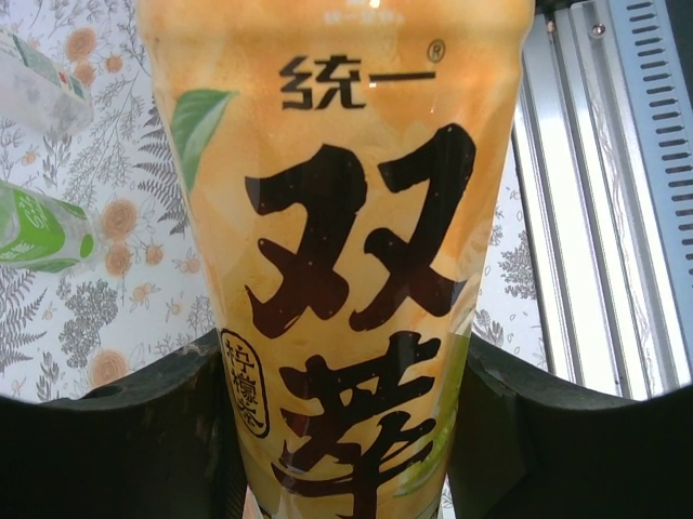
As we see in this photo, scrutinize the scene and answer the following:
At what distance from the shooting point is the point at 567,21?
35.4cm

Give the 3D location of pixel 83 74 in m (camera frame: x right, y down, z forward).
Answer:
(-0.281, -0.203, 0.457)

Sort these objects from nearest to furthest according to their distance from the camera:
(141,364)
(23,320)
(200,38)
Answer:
(200,38) → (141,364) → (23,320)

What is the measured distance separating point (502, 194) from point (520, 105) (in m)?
0.079

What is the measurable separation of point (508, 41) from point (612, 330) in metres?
0.319

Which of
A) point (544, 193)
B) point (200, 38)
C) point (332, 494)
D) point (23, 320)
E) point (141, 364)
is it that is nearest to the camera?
point (200, 38)

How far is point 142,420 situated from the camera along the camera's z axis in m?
0.063

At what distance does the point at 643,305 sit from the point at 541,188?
0.113m

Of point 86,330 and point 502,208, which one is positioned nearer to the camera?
point 502,208

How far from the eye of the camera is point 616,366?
0.305 m

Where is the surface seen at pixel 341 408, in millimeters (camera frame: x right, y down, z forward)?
(0, 25, 71)

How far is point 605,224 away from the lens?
322 mm

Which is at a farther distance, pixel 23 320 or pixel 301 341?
pixel 23 320

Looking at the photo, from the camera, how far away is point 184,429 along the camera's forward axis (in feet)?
0.251

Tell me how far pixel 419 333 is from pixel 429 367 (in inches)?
0.45

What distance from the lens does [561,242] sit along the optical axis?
0.326m

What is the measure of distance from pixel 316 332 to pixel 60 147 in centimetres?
50.2

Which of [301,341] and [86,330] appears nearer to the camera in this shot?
[301,341]

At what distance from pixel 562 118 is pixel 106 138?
1.420ft

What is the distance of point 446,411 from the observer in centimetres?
9.1

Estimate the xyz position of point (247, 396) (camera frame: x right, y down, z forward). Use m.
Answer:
(-0.018, 0.026, 0.081)

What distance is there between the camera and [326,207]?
0.181ft

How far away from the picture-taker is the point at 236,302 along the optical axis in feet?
0.225
